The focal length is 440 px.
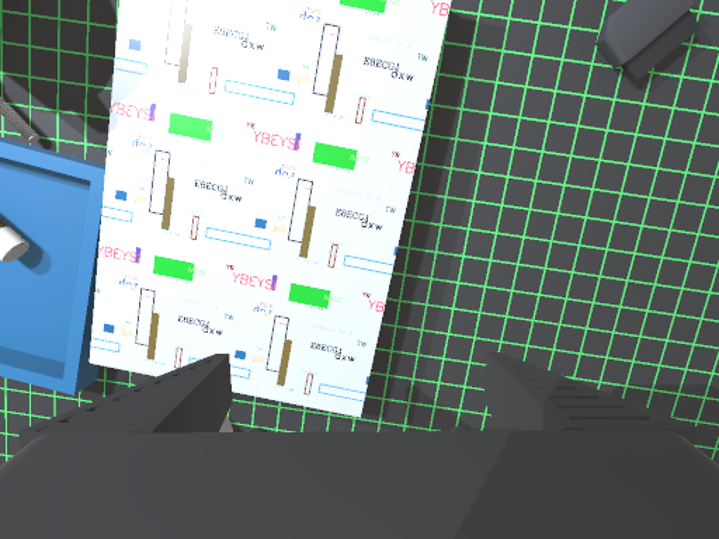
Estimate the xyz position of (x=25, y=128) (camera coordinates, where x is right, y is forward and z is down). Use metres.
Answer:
(-0.165, 0.218, -0.070)

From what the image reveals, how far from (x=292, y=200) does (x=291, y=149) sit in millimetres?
23

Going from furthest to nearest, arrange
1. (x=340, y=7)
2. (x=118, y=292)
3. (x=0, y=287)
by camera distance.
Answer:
(x=0, y=287), (x=118, y=292), (x=340, y=7)

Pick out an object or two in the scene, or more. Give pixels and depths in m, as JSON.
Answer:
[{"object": "book", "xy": [260, 187], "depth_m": 0.203}, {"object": "plug", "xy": [645, 34], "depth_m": 0.197}]

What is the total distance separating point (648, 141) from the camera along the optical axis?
21.6 centimetres

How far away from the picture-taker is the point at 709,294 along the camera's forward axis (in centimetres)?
22.9

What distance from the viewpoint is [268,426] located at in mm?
252

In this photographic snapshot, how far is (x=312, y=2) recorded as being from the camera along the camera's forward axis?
18.7 centimetres

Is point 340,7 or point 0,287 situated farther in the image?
point 0,287

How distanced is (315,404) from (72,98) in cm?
19.7

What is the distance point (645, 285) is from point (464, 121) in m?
0.127

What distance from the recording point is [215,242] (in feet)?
0.683

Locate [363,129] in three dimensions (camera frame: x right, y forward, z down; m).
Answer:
(0.002, 0.196, -0.062)

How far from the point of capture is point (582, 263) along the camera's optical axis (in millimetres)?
228

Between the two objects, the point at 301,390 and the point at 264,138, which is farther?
the point at 301,390

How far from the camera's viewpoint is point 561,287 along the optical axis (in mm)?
231

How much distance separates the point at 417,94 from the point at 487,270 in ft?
0.312

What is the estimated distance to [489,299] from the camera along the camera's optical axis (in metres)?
0.233
